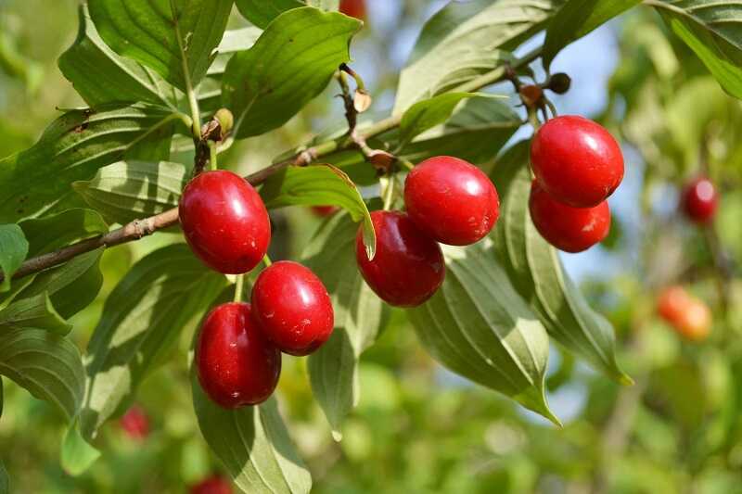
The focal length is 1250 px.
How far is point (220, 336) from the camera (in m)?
0.209
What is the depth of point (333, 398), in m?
0.240
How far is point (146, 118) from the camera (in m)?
0.222
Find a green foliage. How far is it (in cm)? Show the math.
Pixel: (286, 68)
Endpoints: (234, 131), (342, 15)
Size in pixels = √((342 − 234)² + (131 − 15)²) = 158 px
True size ≈ 2.8 cm
Depth = focal length × true size / size in pixels = 1250 × 2.8 / 158 = 22.2 cm
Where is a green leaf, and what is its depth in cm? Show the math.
Pixel: (545, 272)
Endpoints: (495, 166), (620, 381)
Size in pixels = √((620 − 495)² + (381 − 166)²) = 249 px
True size ≈ 5.0 cm
Depth = focal length × true size / size in pixels = 1250 × 5.0 / 249 = 25.1 cm
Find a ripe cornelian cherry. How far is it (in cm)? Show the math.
Pixel: (224, 221)
Endpoints: (199, 174), (249, 270)
Size in pixels = √((249 − 199)² + (270 − 174)²) = 108 px
True size ≈ 1.7 cm
Depth = focal length × true size / size in pixels = 1250 × 1.7 / 108 = 19.7 cm
